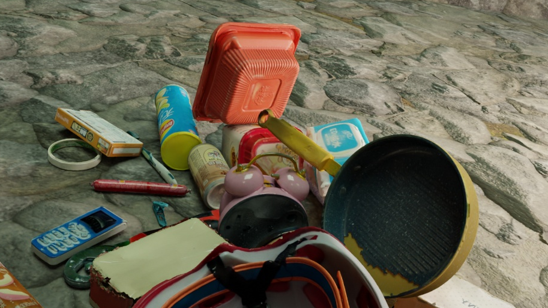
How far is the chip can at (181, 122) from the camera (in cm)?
98.8
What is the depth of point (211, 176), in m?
0.833
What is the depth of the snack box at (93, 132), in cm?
94.8
